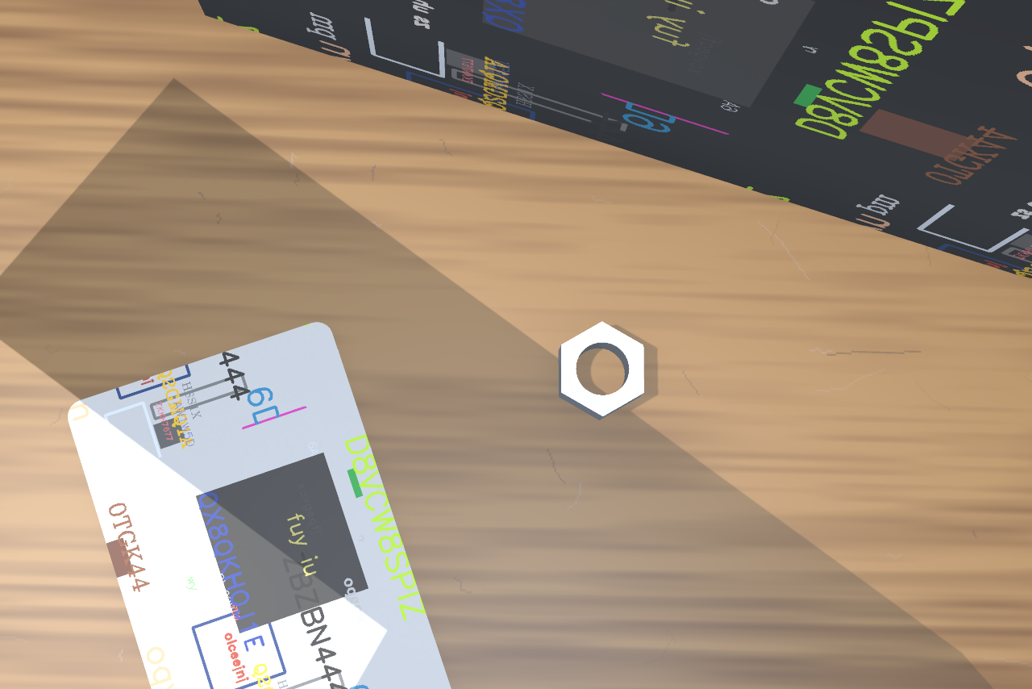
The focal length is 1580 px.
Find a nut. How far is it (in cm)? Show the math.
Location: (613, 344)
Edges: (601, 322), (601, 418)
Size in the image = 418 - 322 = 96 px
Real size ~ 1.9 cm
Depth = focal length * real size / size in the image = 1580 * 1.9 / 96 = 31.3 cm
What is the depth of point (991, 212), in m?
0.286
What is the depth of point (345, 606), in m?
0.305
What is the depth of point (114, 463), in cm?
30.8
